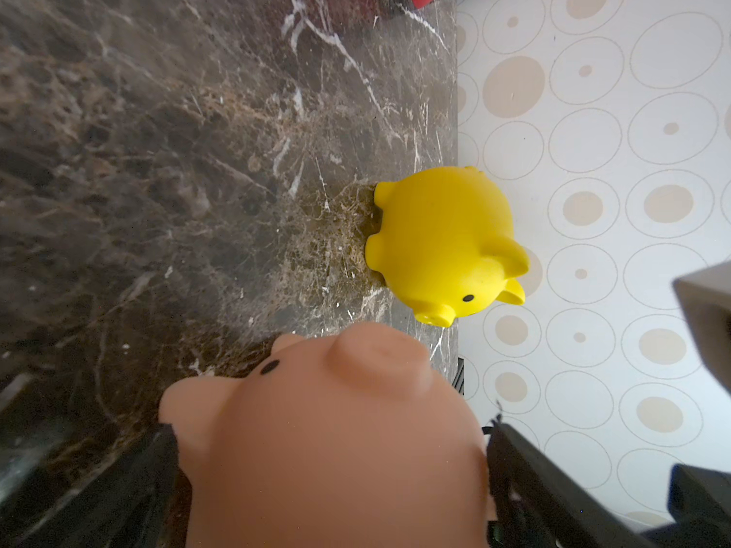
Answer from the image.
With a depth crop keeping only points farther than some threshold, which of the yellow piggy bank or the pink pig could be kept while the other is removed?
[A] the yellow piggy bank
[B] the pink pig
[A] the yellow piggy bank
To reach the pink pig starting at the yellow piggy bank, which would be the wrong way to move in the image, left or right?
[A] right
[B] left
[A] right
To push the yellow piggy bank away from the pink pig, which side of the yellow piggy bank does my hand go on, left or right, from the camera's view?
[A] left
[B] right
[A] left
